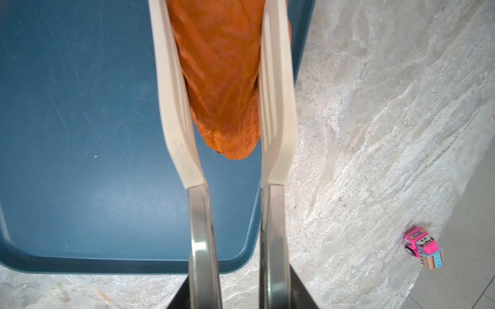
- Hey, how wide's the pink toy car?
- 3.5 cm.
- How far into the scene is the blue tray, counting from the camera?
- 17.6 cm.
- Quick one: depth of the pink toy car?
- 25.5 cm.
